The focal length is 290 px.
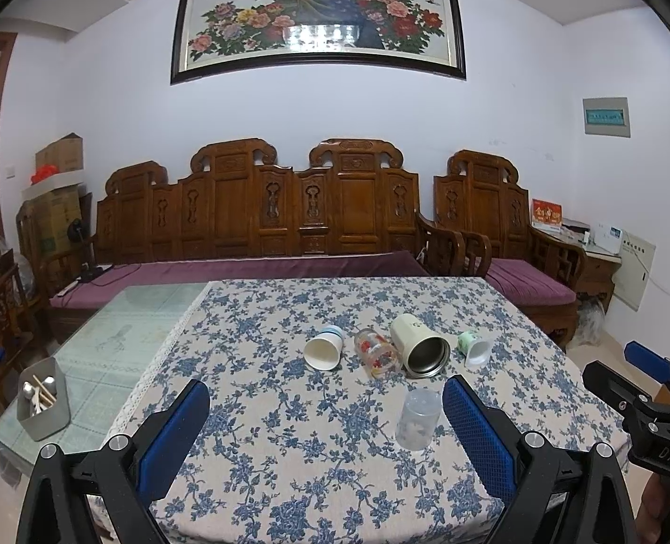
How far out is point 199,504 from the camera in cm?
25.4

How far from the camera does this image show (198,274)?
1342 mm

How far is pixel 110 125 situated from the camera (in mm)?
1375

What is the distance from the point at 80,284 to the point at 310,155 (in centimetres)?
156.1

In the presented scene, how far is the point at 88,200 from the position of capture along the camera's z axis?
1.50 meters

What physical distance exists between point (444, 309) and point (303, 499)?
631mm

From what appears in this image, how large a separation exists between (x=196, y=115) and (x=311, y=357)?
1.64 m

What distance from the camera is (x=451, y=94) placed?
1.45m

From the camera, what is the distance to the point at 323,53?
1.35 m

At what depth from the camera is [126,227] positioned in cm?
152.7

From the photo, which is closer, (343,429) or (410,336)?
(343,429)

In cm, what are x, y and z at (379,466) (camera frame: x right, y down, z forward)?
(6.5, 26.8, 33.3)

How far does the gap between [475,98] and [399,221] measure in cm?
99.9

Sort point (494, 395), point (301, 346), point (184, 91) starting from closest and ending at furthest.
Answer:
point (494, 395) → point (301, 346) → point (184, 91)

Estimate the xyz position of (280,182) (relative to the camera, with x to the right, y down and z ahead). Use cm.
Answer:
(-29.9, -50.4, 155.3)

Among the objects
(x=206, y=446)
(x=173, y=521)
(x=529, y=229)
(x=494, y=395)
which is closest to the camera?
(x=173, y=521)

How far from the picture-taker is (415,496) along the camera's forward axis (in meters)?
0.28

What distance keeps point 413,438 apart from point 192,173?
1.73 metres

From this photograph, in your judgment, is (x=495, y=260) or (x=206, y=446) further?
(x=495, y=260)

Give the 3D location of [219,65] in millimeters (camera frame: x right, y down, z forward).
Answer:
(-674, -1275, 1326)

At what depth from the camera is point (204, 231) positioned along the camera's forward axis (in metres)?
1.56

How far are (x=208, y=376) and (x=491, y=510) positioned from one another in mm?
536
